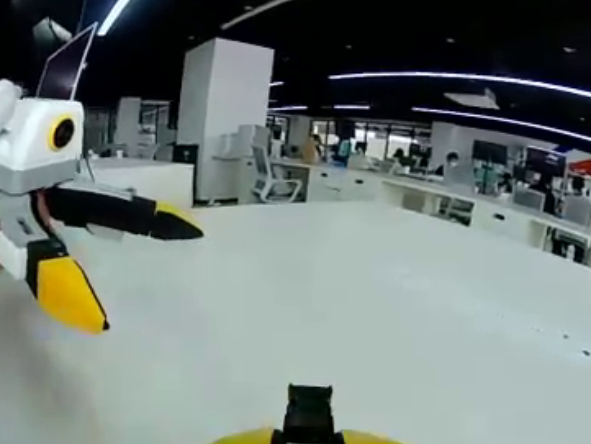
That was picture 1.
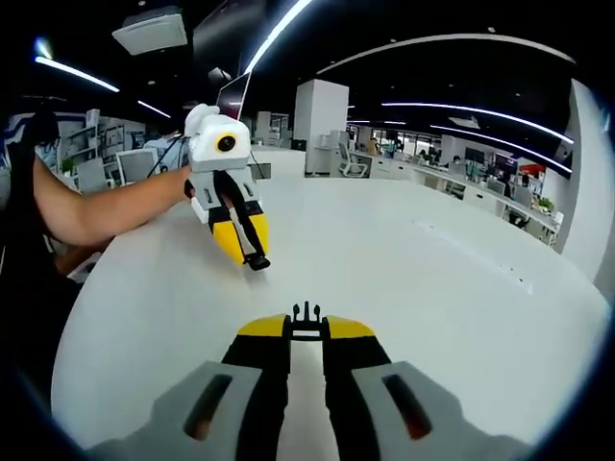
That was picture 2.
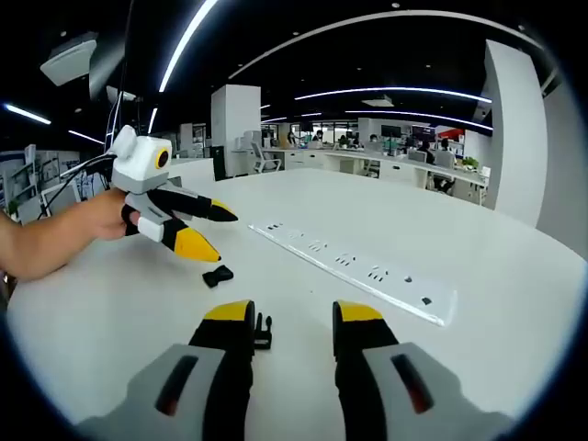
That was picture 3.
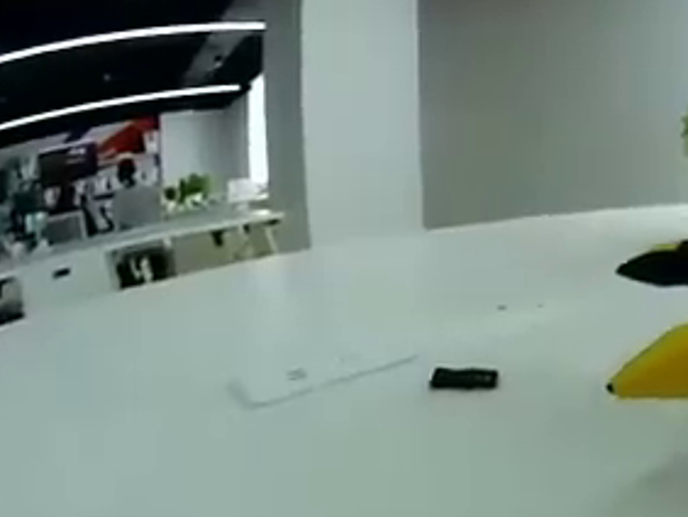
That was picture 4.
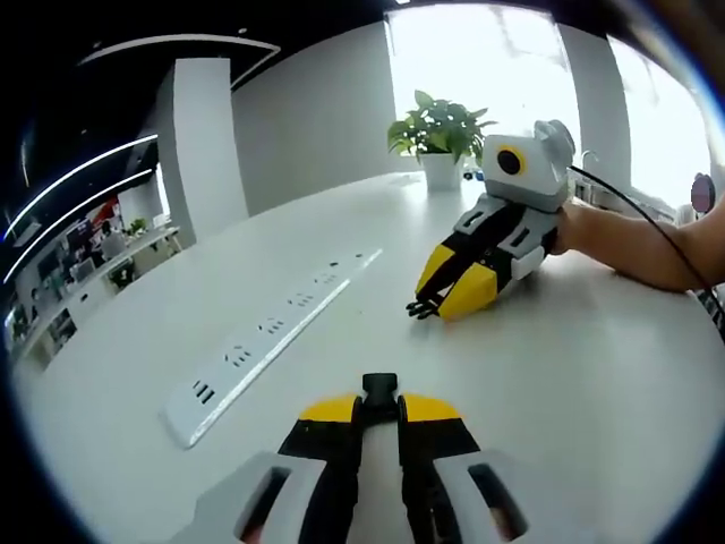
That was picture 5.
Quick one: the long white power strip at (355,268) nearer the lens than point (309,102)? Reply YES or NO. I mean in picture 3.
YES
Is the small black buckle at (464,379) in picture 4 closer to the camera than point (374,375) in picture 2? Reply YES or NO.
NO
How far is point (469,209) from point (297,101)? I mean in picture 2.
18.2 feet
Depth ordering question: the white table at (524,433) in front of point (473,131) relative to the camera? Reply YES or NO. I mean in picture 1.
YES
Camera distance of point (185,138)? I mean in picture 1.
16.7 feet
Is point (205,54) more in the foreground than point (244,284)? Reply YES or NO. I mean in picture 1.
NO
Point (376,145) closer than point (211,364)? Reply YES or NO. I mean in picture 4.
NO
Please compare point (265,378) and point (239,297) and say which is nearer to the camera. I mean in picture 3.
point (265,378)
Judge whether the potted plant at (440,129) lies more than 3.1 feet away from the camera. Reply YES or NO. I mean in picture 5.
NO
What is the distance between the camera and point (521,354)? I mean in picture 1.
0.7 feet
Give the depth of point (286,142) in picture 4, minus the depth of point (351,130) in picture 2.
-8.8 feet
